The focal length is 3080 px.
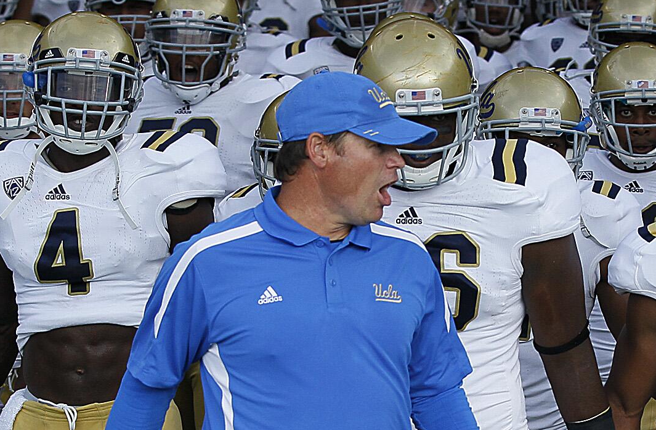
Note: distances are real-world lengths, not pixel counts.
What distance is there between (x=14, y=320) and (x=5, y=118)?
6.25 feet

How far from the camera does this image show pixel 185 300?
560 centimetres

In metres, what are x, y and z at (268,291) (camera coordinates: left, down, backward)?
(0.11, 0.14, -5.55)

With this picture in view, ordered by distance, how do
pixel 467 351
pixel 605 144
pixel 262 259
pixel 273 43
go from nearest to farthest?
pixel 262 259 → pixel 467 351 → pixel 605 144 → pixel 273 43

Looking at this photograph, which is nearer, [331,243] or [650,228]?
[331,243]

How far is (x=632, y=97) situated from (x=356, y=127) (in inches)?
142

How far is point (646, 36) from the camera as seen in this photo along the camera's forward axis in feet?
37.6

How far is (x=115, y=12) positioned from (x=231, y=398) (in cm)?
615

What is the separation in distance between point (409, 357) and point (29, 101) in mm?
3865

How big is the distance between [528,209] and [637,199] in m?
2.32

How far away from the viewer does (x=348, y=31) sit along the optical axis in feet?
37.6

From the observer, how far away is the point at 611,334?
8.81 m

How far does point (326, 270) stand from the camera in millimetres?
5608

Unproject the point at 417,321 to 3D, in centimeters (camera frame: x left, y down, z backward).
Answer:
(-17, 20, -573)

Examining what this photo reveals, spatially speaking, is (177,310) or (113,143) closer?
(177,310)

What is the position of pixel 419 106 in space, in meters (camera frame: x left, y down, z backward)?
(-0.20, -0.24, -6.86)

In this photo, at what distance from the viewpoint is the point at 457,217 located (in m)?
6.86

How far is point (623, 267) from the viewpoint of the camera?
7.12 meters

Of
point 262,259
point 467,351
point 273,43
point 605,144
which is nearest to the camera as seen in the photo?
point 262,259

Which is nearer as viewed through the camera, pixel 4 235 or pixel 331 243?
pixel 331 243

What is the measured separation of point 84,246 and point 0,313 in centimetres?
44

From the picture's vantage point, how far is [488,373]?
681 centimetres

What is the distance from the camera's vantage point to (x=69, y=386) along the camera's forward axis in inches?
300
